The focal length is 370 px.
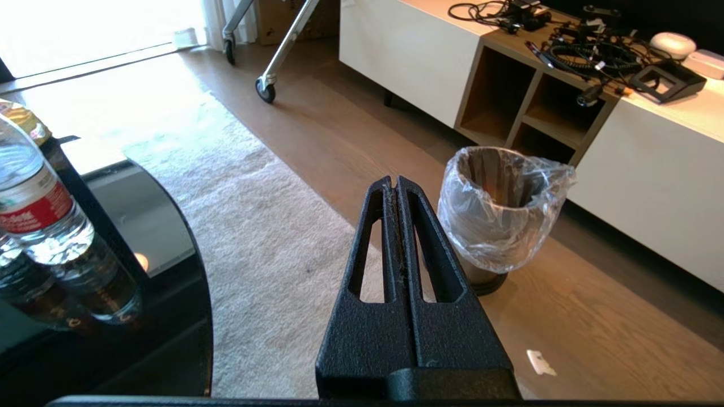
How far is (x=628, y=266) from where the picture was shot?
3.339ft

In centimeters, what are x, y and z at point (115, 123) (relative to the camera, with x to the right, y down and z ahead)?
(-87.2, -28.0, 131.0)

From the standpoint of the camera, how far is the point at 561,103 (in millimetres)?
1030

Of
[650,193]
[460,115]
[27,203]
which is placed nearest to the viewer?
[27,203]

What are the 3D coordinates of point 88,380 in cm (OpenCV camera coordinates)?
(-24.7, 16.0, 33.0)

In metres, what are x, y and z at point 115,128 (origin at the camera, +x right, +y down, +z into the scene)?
(-0.859, -0.258, 1.289)

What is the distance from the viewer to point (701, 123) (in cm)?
75.1

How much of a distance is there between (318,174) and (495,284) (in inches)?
24.40

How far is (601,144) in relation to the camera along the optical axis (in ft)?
2.905

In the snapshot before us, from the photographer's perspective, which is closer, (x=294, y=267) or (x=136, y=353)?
(x=136, y=353)

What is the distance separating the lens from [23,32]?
1.561 meters

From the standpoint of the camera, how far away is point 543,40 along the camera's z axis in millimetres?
991

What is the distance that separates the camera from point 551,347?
0.841 m

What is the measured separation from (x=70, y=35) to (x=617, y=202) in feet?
7.104

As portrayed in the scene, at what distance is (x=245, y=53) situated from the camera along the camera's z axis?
1.747 m

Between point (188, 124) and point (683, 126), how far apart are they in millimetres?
1401

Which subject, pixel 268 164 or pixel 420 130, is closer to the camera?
pixel 268 164

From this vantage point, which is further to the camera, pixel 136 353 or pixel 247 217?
pixel 247 217

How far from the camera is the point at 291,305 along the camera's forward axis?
86.9cm

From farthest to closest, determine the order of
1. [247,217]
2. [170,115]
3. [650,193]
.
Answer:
[170,115] → [247,217] → [650,193]

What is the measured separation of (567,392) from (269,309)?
670 mm

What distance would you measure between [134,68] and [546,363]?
183.8 centimetres

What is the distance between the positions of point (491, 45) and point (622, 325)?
2.555ft
